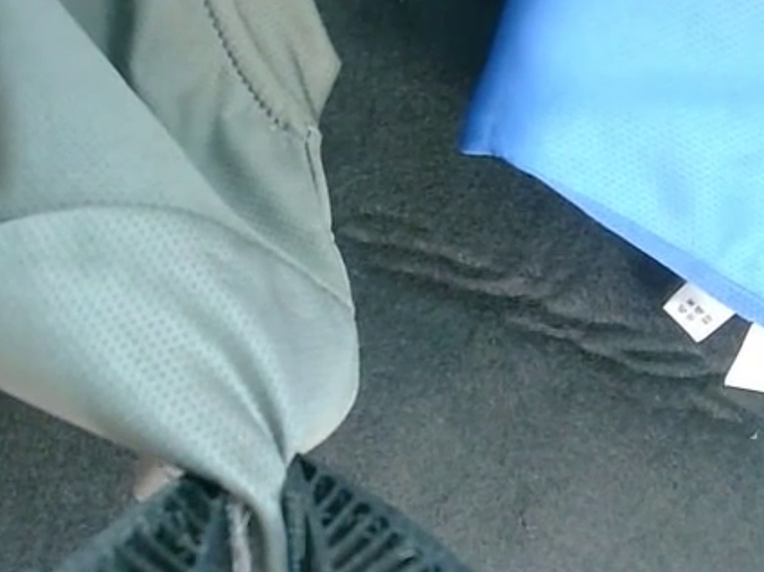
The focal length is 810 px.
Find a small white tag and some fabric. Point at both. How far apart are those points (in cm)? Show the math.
Small white tag: pixel (692, 308), depth ≈ 23.9 cm
Fabric: pixel (684, 74), depth ≈ 16.3 cm
Offset across the image ≈ 5.6 cm
Depth offset = 23.9 - 16.3 = 7.6 cm
Straight-line distance = √(offset across the image² + depth offset²) = √(5.6² + 7.6²) = 9.4 cm
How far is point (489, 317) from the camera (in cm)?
23.2
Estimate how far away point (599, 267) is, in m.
0.234
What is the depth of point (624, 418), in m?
0.241
